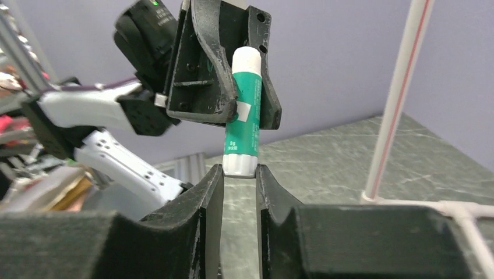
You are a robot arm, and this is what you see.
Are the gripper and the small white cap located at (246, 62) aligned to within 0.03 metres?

no

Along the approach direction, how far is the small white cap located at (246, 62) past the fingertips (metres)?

Roughly 0.044 metres ahead of the tips.

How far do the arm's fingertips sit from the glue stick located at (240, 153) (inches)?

My estimate: 0.8 inches.

